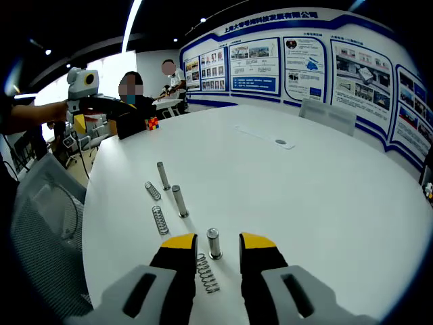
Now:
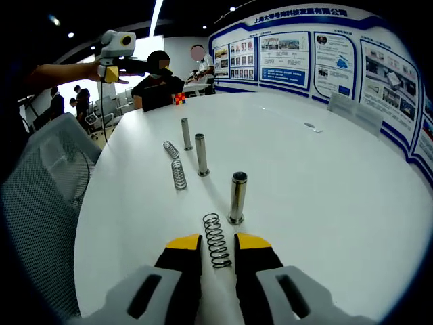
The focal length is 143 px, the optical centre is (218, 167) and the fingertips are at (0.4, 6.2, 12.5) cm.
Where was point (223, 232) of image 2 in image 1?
[210, 267]
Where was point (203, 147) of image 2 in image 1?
[180, 195]
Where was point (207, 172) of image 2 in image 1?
[187, 214]
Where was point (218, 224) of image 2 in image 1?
[205, 261]
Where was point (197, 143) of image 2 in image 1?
[175, 194]
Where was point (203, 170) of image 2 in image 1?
[183, 213]
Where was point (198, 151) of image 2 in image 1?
[176, 198]
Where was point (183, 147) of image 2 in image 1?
[162, 186]
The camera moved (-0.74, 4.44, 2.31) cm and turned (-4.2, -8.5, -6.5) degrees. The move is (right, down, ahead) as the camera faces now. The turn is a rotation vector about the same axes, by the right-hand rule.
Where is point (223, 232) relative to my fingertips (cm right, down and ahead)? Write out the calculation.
Same point in image 1: (210, 267)
Lens distortion: too large to triangulate
Depth by eye ≈ 12.6 cm
Right of the camera ≈ 0.5 cm
Down from the camera ≈ 6.2 cm
Offset = (right, down, depth) − fingertips = (0.5, 6.2, 12.6) − (0.4, 6.2, 12.5) = (0.1, 0.0, 0.1) cm
Between the fingers? yes
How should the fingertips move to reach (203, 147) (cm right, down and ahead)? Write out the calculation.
Same point in image 1: (180, 195)
Lens distortion: small
Without the rotation = (180, 195) rotated by (4.2, 8.5, 6.5) degrees = (200, 181)
Disparity in y = 181 − 147 = 34 px
Pixels from centre = 181 − 167 = 14 px
Depth = (focal length × move down − pixels from centre × move ahead) ÷ disparity = (143 × 4.44 − 14 × 2.31) ÷ 34 = (634.92 − 32.34) ÷ 34 = 602.58 ÷ 34 = 17.7 cm
Right of the camera = (x − centre x) × depth ÷ focal length = (203 − 218) × 17.7 ÷ 143 = -1.9 cm
Down from the camera = (y − centre y) × depth ÷ focal length = (147 − 167) × 17.7 ÷ 143 = -2.5 cm
Offset = (right, down, depth) − fingertips = (-1.9, -2.5, 17.7) − (0.4, 6.2, 12.5) = (-2.3, -8.7, 5.2) cm
Between the fingers? no
